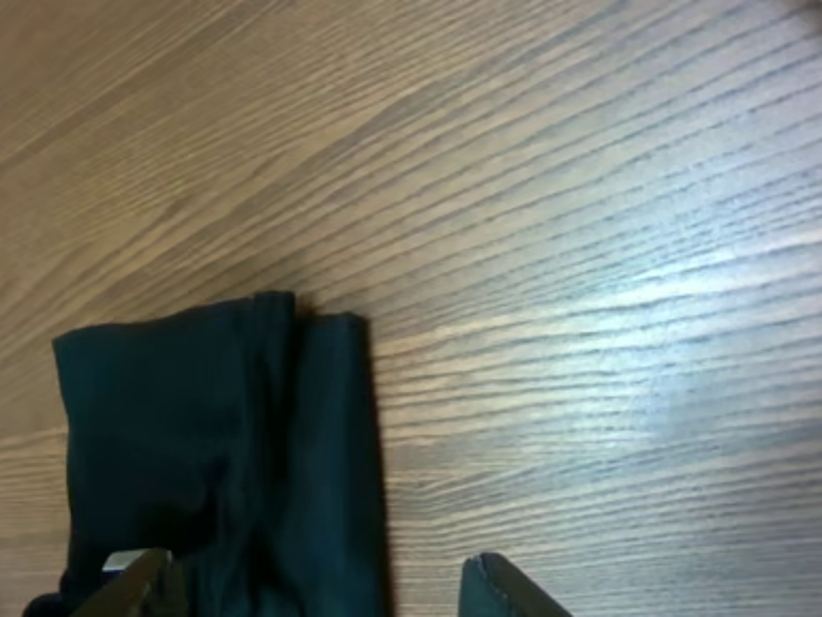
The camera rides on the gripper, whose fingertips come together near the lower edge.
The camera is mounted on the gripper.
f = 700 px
finger-to-black fabric at <219, 393> gap (centimeters) ... 28.7
